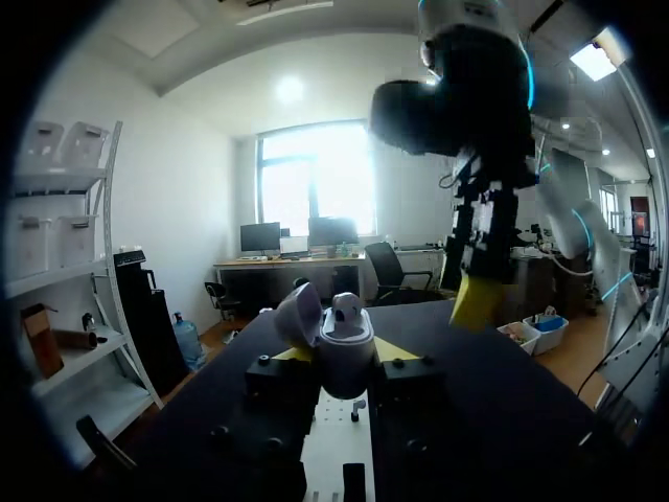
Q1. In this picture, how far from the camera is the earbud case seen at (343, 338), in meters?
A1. approx. 0.088 m

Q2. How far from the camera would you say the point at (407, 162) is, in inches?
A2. approx. 97.1 in

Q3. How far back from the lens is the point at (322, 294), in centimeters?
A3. approx. 234.8 cm

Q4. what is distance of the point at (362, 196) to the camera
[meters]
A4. approx. 2.583 m

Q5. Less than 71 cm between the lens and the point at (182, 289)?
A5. no

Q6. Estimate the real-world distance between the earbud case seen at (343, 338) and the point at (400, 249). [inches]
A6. approx. 88.1 in

